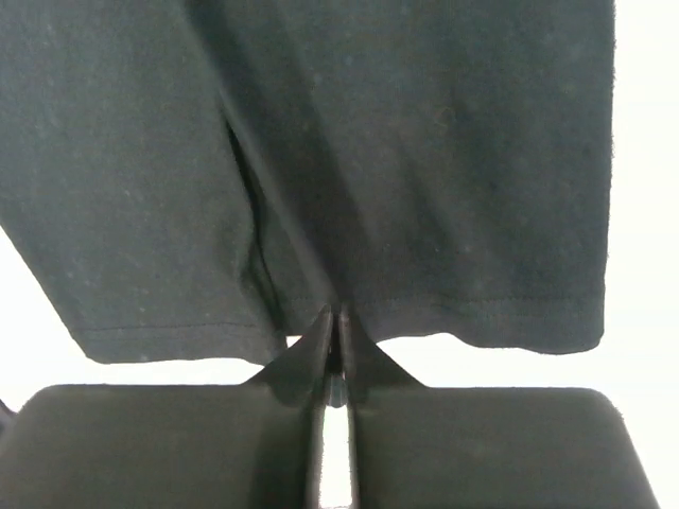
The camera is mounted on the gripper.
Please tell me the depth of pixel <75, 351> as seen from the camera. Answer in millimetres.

227 mm.

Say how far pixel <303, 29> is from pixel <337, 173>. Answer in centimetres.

4.2 cm.

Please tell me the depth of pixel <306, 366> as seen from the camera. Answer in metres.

0.089 m.

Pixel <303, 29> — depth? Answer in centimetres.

11.5 cm.

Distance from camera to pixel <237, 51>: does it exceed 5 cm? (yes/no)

Yes.

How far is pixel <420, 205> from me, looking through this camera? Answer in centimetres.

13.1 cm.

